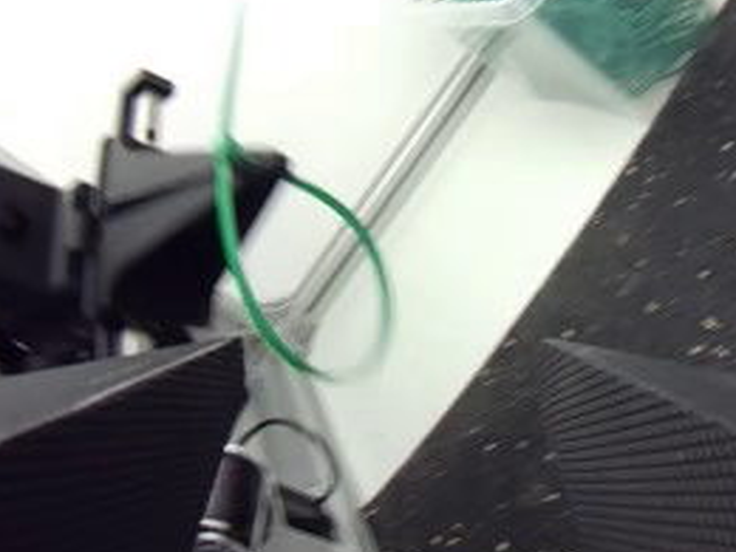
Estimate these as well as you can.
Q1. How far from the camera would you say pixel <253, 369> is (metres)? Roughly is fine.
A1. Looks like 0.83 m.

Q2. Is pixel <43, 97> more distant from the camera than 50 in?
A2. No

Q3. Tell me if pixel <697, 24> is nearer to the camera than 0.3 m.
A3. No

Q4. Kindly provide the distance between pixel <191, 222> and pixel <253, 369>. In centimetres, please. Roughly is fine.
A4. Just about 63 cm.

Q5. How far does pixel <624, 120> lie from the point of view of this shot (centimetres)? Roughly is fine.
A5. 53 cm.

